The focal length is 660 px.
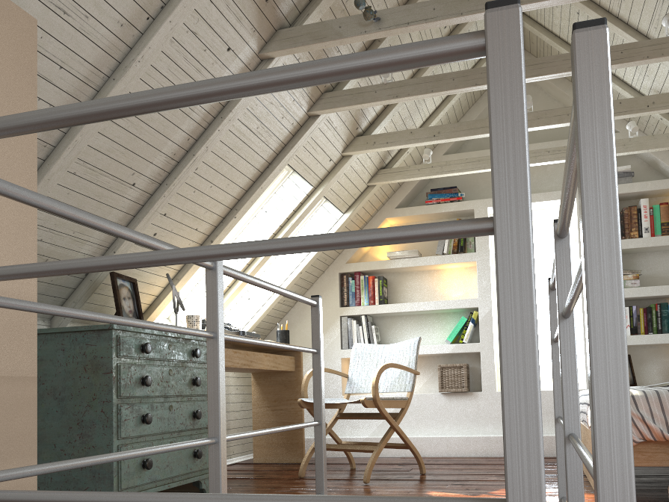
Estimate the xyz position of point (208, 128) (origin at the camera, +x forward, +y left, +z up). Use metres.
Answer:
(2.92, 0.54, 0.52)

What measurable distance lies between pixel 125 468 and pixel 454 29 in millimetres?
2983

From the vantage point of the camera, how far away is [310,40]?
2.80 meters

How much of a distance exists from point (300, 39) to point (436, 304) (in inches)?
97.6

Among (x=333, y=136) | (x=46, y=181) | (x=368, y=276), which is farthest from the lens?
(x=368, y=276)

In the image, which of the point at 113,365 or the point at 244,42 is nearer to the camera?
the point at 113,365

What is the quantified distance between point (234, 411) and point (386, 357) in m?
1.36

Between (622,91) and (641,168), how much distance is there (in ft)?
2.45

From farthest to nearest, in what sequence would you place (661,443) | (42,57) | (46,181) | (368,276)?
(368,276)
(661,443)
(46,181)
(42,57)

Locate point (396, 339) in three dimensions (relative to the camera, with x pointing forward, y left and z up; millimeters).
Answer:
(5014, -478, -679)

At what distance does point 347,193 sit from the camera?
14.5 ft

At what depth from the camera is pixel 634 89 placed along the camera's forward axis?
419cm

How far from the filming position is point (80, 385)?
250cm

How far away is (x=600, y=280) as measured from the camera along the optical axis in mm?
605

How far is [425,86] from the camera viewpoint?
10.7 feet

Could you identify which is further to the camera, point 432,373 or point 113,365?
point 432,373

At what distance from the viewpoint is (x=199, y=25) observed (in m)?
2.52

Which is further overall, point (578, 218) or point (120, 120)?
point (578, 218)

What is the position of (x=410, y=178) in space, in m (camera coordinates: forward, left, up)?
(4.46, -0.50, 0.47)

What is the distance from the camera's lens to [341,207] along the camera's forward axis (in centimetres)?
451

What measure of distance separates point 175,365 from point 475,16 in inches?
73.8

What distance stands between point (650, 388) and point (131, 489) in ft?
7.20

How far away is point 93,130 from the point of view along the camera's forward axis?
2.41 metres
